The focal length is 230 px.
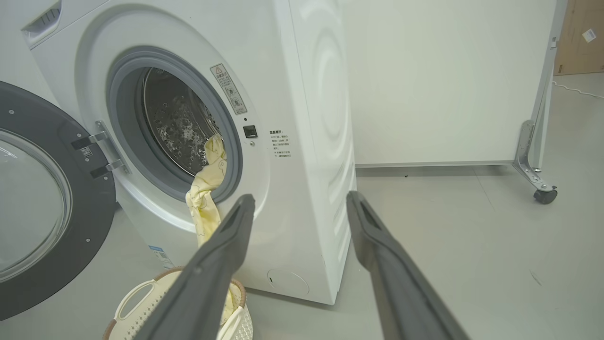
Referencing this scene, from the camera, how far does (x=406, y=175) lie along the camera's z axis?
41.41 inches

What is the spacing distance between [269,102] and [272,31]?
0.307 ft

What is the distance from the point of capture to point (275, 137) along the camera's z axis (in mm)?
372

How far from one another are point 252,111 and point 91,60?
1.169ft

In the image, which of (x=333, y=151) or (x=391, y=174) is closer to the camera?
(x=333, y=151)

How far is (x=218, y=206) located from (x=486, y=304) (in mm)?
668

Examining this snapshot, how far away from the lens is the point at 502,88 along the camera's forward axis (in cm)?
80.1

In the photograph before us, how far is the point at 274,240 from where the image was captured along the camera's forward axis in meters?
0.500

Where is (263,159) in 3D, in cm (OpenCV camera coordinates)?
(-7.0, -1.7, 42.2)

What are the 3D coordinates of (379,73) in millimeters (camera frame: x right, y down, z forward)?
(291, -359, 868)

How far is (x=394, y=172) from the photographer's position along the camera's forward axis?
1092 millimetres

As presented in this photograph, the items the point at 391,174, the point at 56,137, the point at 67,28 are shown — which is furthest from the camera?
the point at 391,174

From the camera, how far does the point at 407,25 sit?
0.780 m

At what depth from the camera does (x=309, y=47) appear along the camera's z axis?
1.248 feet

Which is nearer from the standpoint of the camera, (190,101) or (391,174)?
(190,101)

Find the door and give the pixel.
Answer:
(43,203)

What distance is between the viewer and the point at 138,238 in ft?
3.149

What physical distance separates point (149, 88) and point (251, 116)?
1.084ft
